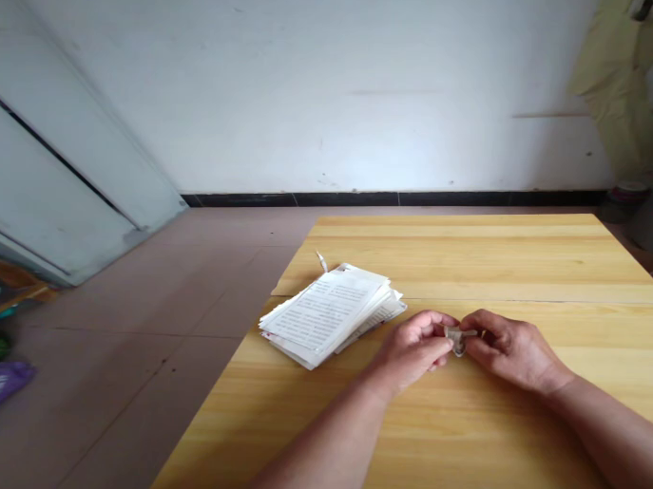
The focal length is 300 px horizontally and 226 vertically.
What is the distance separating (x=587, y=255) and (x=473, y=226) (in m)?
0.22

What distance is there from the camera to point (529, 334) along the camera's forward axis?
0.26 metres

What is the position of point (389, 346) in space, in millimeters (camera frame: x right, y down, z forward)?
(66, 143, 305)

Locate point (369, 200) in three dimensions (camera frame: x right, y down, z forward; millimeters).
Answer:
(248, -335, 1725)

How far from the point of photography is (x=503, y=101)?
1186mm

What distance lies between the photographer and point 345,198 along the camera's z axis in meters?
1.76

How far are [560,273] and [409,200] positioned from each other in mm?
1302

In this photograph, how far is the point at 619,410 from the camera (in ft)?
0.65

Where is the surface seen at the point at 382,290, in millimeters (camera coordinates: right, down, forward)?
(82, 89, 431)

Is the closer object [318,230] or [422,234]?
[422,234]

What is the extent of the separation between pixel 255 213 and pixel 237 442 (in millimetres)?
1797

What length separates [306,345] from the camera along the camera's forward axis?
37.6cm

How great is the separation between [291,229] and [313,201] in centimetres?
30.4

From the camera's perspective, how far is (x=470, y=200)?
5.070ft

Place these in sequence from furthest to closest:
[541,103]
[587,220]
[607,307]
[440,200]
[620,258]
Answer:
[440,200]
[541,103]
[587,220]
[620,258]
[607,307]

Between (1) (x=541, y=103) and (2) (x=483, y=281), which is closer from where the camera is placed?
(2) (x=483, y=281)

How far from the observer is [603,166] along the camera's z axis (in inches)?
46.09

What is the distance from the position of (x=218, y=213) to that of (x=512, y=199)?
5.847ft

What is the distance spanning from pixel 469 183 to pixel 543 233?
112.2 centimetres

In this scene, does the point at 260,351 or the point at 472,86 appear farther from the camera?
the point at 472,86

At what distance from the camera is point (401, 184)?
1563 mm

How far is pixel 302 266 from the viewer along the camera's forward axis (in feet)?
1.86

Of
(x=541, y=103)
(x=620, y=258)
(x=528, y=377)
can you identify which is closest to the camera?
(x=528, y=377)
